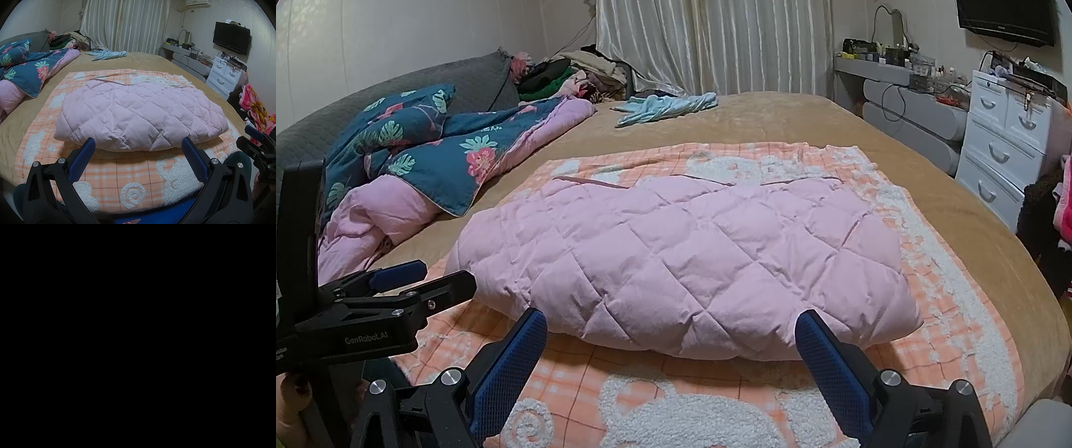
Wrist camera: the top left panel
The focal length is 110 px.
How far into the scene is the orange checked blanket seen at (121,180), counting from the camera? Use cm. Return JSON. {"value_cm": 21.8}
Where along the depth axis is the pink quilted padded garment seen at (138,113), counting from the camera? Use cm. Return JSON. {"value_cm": 26.7}
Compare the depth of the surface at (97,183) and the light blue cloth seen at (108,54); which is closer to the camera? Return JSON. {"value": "surface at (97,183)"}
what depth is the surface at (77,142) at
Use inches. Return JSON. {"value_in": 8.1}
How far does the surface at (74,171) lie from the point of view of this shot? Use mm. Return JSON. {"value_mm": 61}
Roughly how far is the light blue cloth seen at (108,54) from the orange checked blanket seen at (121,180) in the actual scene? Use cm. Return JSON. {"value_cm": 127.7}
